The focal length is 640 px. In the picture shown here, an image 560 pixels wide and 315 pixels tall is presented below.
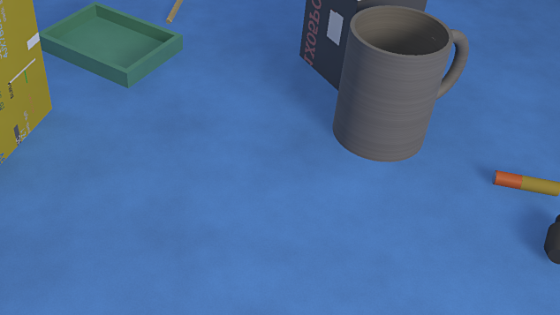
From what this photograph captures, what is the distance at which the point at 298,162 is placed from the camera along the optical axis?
46.7 centimetres

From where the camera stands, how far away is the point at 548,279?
40.6 cm

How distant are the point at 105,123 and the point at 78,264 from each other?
0.449 ft

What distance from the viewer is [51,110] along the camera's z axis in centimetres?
48.9

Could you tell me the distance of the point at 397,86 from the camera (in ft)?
1.414

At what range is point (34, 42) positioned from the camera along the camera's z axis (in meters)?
0.442

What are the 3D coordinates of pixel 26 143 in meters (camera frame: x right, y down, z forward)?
(-0.186, -0.010, 0.458)

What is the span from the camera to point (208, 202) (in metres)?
0.430

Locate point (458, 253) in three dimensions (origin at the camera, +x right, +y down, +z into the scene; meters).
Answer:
(0.113, 0.061, 0.415)

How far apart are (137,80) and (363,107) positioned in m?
0.195

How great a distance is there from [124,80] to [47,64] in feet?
0.249

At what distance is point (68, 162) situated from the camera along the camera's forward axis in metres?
0.447

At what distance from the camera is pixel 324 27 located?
52.7cm
